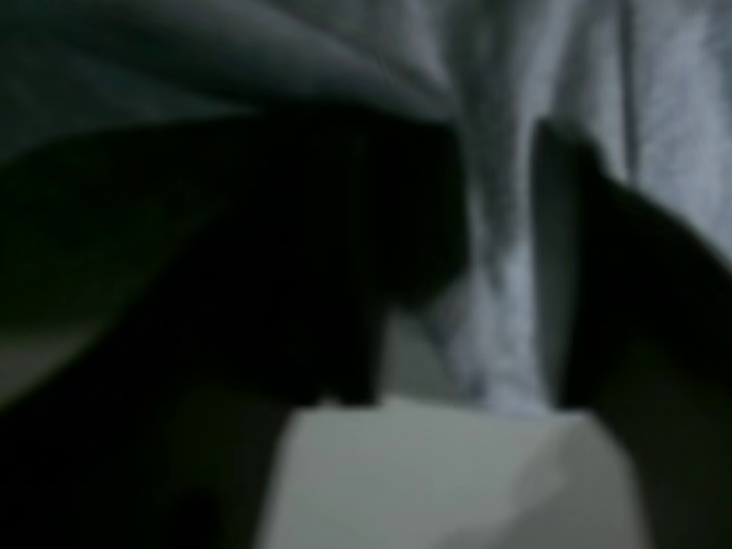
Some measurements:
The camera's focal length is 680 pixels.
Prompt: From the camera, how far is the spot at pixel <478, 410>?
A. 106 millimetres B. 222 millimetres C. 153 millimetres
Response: C

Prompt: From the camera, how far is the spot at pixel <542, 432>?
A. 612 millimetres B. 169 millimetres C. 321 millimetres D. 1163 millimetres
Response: B

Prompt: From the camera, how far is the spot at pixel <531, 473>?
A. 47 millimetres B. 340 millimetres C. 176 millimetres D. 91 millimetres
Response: C

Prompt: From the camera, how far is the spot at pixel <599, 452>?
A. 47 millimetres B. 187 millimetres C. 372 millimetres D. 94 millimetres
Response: B

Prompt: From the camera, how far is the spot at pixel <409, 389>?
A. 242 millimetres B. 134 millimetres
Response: B

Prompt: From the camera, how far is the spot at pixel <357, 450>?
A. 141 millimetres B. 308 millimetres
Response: A

